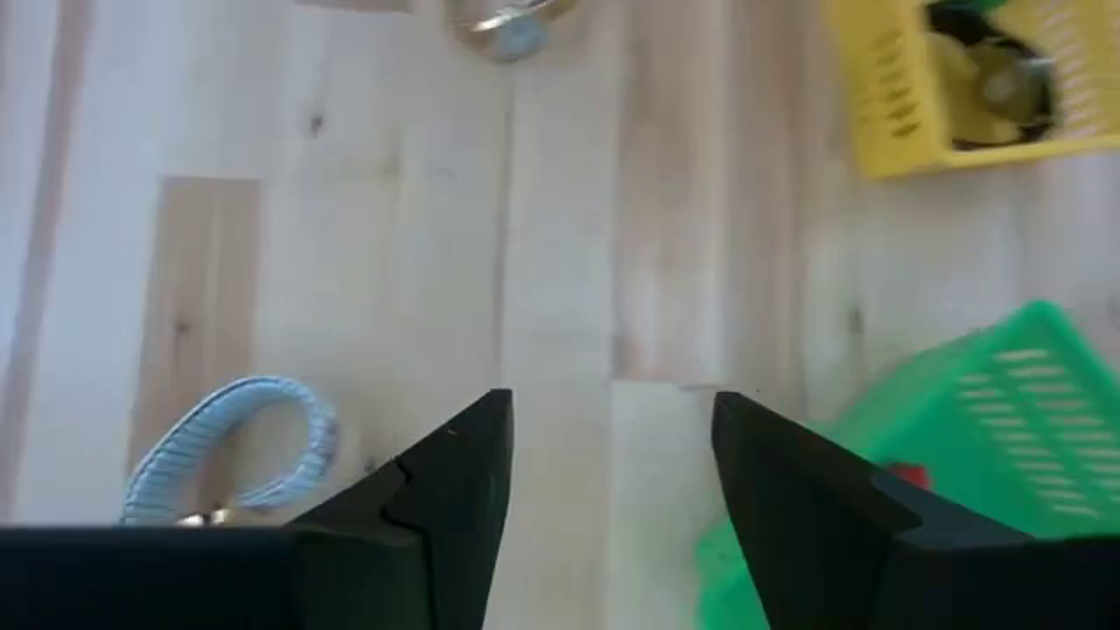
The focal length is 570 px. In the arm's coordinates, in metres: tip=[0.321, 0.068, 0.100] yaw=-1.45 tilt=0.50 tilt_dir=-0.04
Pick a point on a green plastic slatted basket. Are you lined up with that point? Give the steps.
Green plastic slatted basket: at (993, 412)
Going straight down, the gripper lands at: (562, 407)
Gap right in the image ≈ 0.168 m
Gap up in the image ≈ -0.001 m
Image right, in the arm's axes = (cos(yaw), sin(yaw)) = (cos(-1.45), sin(-1.45)) = (0.121, -0.993)
Image up, in the arm's axes = (-sin(yaw), cos(yaw)) = (0.993, 0.121)
Move = gap right × image right + gap up × image up = 0.168 × (0.121, -0.993) + (-0.001) × (0.993, 0.121) = (0.019, -0.167) m
Goal = tip + move = (0.321, 0.068) + (0.019, -0.167) = (0.340, -0.099) m
Length of the move = √(0.019² + (-0.167)²) = 0.168 m
Lined up (within 0.02 m)? 0.168 ≥ 0.02, so no
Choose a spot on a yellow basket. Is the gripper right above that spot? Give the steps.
Yellow basket: at (900, 88)
Going straight down, the gripper lands at: (562, 407)
Gap right in the image ≈ 0.115 m
Gap up in the image ≈ 0.112 m
Image right, in the arm's axes = (cos(yaw), sin(yaw)) = (cos(-1.45), sin(-1.45)) = (0.121, -0.993)
Image up, in the arm's axes = (-sin(yaw), cos(yaw)) = (0.993, 0.121)
Move = gap right × image right + gap up × image up = 0.115 × (0.121, -0.993) + 0.112 × (0.993, 0.121) = (0.125, -0.101) m
Goal = tip + move = (0.321, 0.068) + (0.125, -0.101) = (0.446, -0.033) m
Length of the move = √(0.125² + (-0.101)²) = 0.161 m
Lined up (within 0.02 m)? 0.161 ≥ 0.02, so no
